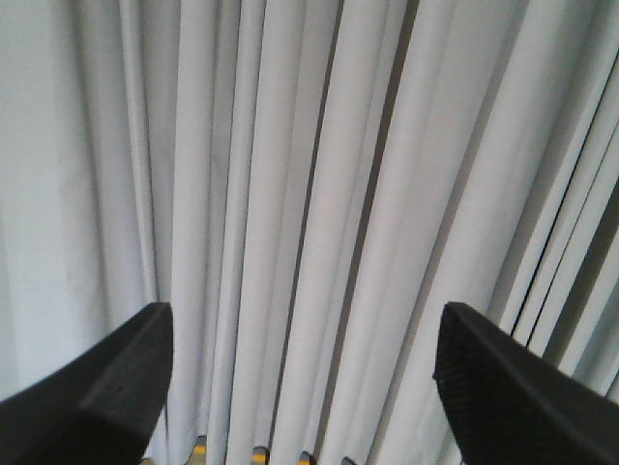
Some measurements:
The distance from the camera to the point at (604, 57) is 0.68 meters.
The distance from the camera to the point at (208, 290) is 0.94 meters.
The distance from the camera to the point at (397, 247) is 0.86 meters.
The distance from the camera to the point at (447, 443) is 1.01 meters.
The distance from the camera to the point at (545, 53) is 0.69 meters.
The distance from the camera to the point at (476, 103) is 0.76 meters.
